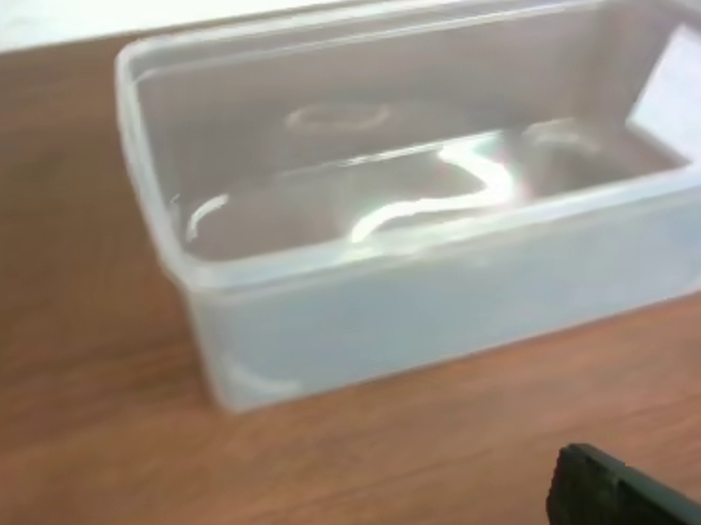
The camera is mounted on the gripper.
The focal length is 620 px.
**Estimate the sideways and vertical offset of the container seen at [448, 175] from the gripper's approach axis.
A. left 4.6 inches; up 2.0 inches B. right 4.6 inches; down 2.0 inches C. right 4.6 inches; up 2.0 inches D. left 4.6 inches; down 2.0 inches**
B

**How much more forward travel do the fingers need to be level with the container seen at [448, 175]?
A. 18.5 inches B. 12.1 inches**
B

